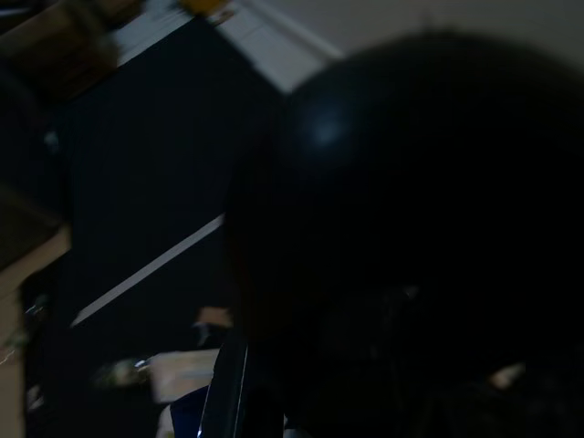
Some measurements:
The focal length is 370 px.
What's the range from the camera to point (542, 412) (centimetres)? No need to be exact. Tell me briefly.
Point (542, 412) lies at roughly 59 centimetres from the camera.

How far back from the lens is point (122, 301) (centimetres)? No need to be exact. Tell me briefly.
The camera sees point (122, 301) at a depth of 100 centimetres.

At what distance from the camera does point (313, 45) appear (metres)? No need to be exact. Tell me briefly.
Point (313, 45) is at a depth of 1.16 metres.

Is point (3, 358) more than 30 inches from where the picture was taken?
yep

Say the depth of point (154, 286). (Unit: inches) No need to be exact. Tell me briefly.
The camera sees point (154, 286) at a depth of 39 inches.

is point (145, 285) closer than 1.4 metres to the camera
yep

